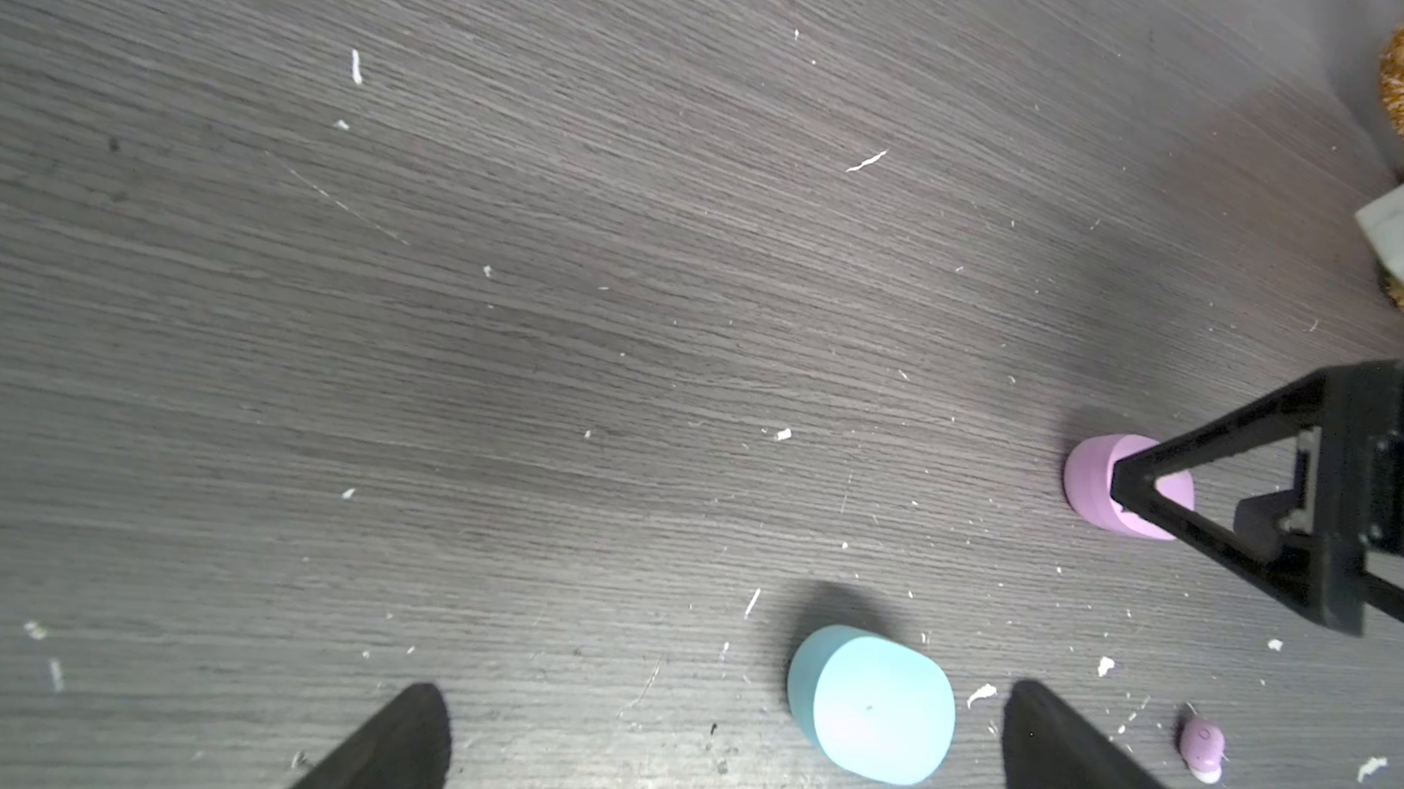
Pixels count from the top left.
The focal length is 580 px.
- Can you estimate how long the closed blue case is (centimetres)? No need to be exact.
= 6
